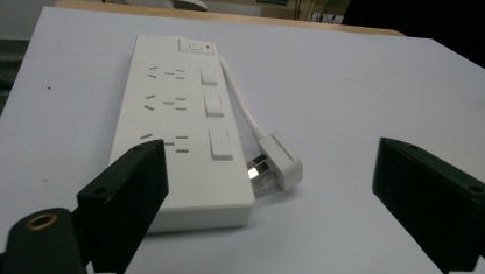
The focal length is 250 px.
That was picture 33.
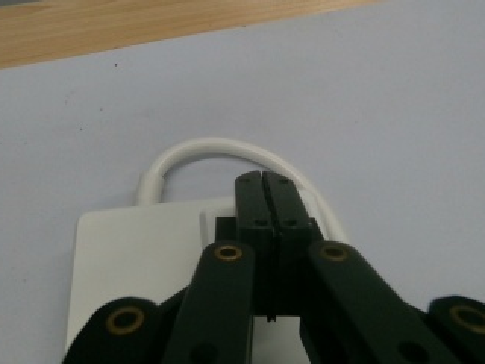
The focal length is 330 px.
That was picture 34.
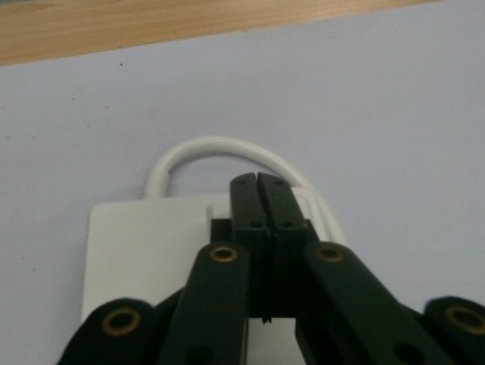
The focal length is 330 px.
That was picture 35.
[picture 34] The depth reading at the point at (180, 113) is 17.1 cm.
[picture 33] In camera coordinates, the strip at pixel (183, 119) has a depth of 19.1 cm.
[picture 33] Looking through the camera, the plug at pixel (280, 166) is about 16.9 cm away.
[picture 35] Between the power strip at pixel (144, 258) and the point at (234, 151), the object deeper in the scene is the point at (234, 151).
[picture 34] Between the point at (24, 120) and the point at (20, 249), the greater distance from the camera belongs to the point at (24, 120).
